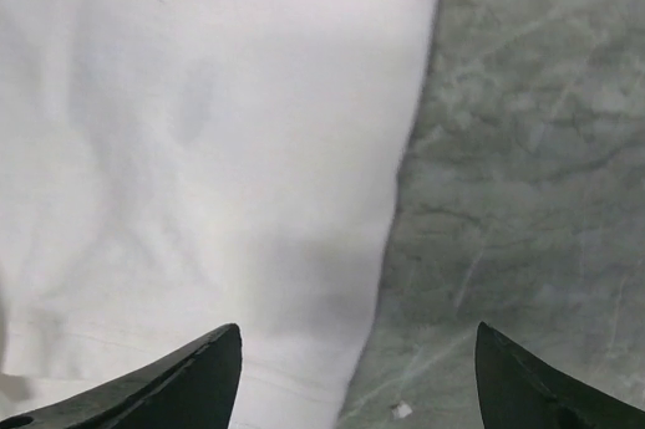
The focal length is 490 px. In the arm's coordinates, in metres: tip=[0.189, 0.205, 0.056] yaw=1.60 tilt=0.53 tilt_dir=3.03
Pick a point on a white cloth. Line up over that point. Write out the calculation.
White cloth: at (187, 144)
Going straight down, the gripper lands at: (351, 282)
Gap right in the image ≈ -0.056 m
Gap up in the image ≈ 0.054 m
Image right, in the arm's axes = (cos(yaw), sin(yaw)) = (cos(1.60), sin(1.60)) = (-0.029, 1.000)
Image up, in the arm's axes = (-sin(yaw), cos(yaw)) = (-1.000, -0.029)
Move = gap right × image right + gap up × image up = -0.056 × (-0.029, 1.000) + 0.054 × (-1.000, -0.029) = (-0.052, -0.058) m
New position = tip + move = (0.189, 0.205) + (-0.052, -0.058) = (0.137, 0.147) m
Length of the move = √((-0.052)² + (-0.058)²) = 0.078 m
Lined up already (within 0.02 m)? 0.078 ≥ 0.02, so no
